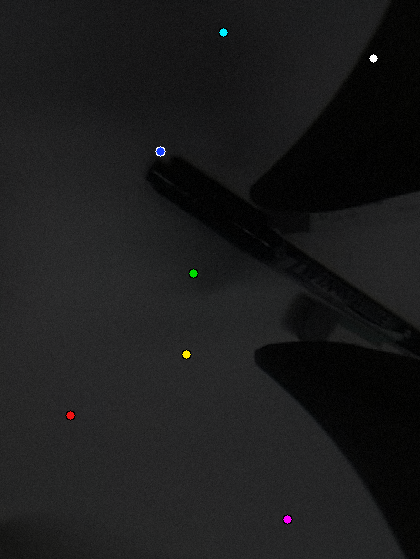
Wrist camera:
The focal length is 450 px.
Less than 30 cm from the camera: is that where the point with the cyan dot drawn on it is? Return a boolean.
true
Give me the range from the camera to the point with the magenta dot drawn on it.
18.4 cm
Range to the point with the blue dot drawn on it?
14.2 cm
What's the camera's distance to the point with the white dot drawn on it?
6.9 cm
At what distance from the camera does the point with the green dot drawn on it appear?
15.3 cm
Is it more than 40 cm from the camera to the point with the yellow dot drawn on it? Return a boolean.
false
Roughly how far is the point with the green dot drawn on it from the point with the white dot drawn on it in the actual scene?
9.4 cm
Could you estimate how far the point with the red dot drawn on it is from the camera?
15.1 cm
